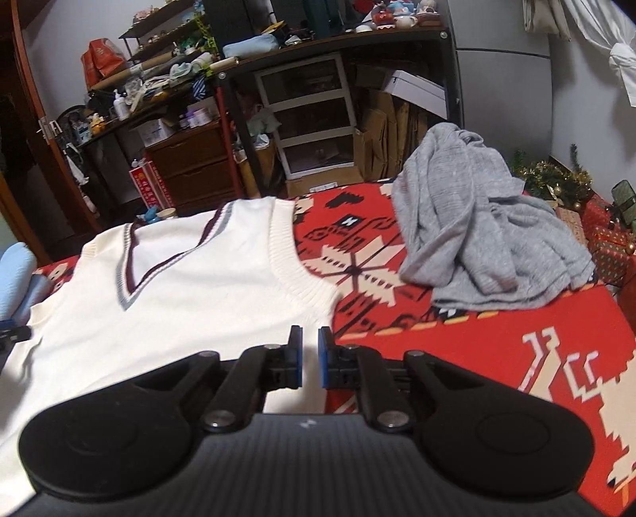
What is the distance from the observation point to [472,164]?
0.203 metres

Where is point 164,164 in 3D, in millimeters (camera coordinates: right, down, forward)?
(-796, -537, 1455)

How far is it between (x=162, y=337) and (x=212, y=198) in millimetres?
1471

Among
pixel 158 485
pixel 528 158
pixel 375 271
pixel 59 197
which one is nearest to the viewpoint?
pixel 158 485

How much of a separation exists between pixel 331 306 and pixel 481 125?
1.230m

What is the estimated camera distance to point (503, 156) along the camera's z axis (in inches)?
41.58

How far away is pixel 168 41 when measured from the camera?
1.203m

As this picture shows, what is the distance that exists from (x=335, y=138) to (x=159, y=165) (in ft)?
3.268

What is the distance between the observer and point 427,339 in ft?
0.552

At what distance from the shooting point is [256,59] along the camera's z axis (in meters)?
0.969

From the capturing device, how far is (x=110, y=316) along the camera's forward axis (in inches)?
10.24

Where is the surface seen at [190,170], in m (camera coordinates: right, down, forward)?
(-0.633, -0.492, 1.466)

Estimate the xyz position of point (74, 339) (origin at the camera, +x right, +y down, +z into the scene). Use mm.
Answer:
(-259, 88, 245)

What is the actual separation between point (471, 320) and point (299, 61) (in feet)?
4.874

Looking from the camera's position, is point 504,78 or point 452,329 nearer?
point 452,329

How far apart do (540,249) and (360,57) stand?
1.437 m

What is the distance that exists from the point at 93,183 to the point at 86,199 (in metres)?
0.151

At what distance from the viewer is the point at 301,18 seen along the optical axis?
114.5cm

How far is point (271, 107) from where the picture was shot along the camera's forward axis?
1393 millimetres

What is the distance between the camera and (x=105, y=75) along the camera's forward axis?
1208 mm

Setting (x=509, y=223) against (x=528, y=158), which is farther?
(x=528, y=158)

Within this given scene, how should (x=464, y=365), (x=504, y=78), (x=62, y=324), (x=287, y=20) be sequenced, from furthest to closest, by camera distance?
1. (x=287, y=20)
2. (x=504, y=78)
3. (x=62, y=324)
4. (x=464, y=365)

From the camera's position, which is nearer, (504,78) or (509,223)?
(509,223)
